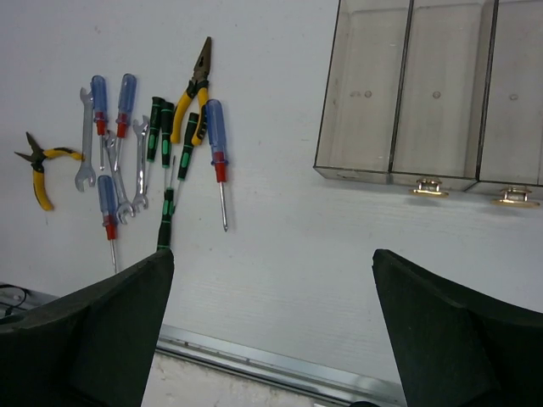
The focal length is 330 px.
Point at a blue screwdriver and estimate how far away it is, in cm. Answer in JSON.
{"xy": [214, 109], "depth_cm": 46.2}
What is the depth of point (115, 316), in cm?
9.6
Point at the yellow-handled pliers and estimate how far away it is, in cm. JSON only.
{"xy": [40, 154], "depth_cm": 56.8}
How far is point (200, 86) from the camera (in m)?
0.478
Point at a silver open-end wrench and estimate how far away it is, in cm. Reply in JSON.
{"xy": [86, 174], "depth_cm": 53.9}
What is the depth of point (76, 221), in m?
0.538
